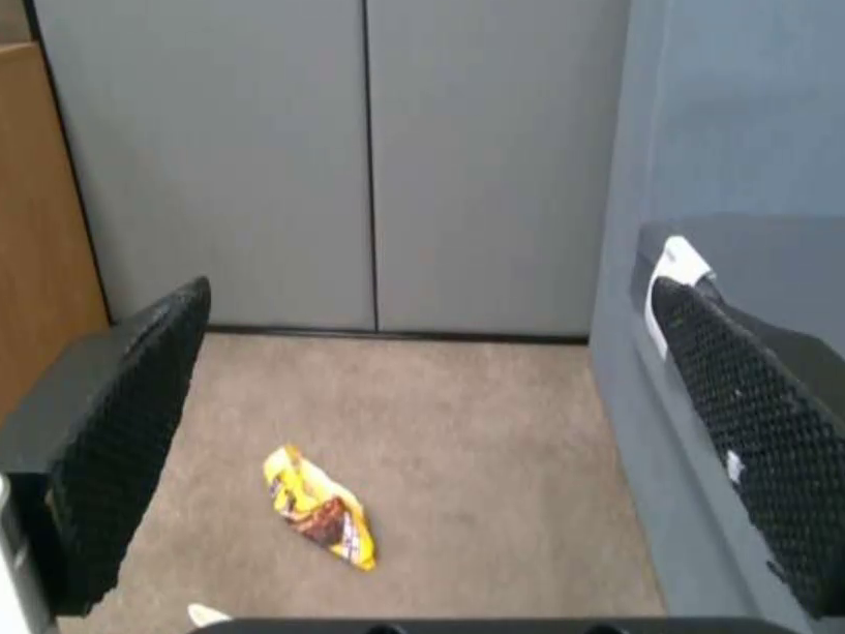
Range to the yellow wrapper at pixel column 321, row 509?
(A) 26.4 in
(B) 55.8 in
A

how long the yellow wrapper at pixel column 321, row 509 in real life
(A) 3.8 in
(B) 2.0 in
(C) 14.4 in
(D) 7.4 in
D

